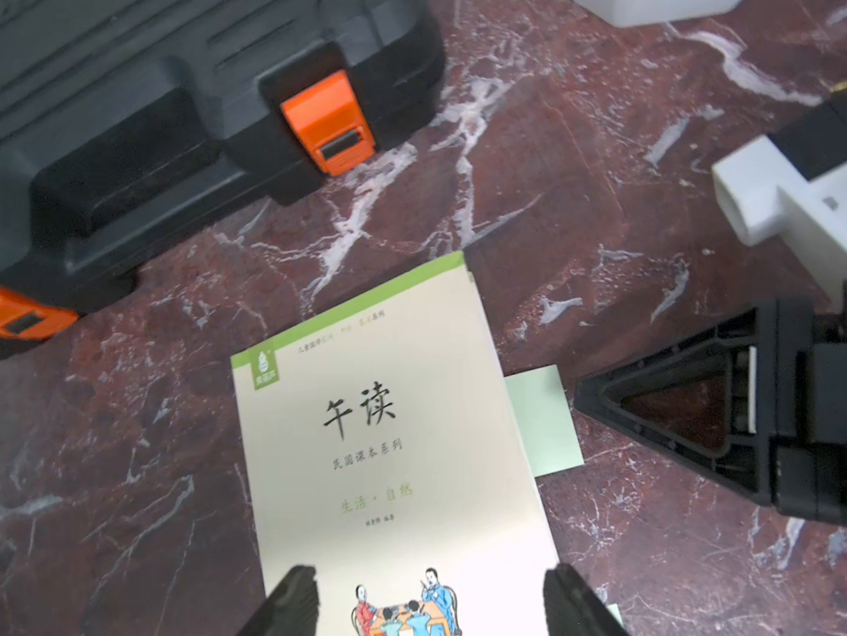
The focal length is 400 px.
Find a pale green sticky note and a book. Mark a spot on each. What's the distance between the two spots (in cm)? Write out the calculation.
Pale green sticky note: pixel (539, 401), depth ~ 21.9 cm
Book: pixel (392, 487), depth ~ 22.4 cm
Difference across the image ~ 9.3 cm
Depth difference = 22.4 - 21.9 = 0.5 cm
Distance = sqrt(difference across the image**2 + depth difference**2) = sqrt(9.3**2 + 0.5**2) = 9.3 cm
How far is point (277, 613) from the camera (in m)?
0.077
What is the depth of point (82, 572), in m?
0.255
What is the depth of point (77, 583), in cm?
25.5
